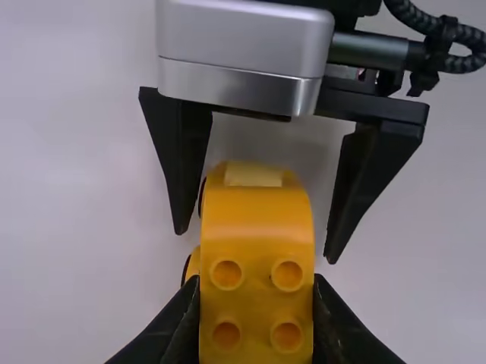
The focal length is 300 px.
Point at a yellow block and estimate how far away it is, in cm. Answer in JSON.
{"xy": [257, 231], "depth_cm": 8.4}
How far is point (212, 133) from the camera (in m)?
0.215
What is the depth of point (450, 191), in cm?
20.3
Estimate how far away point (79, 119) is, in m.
0.219
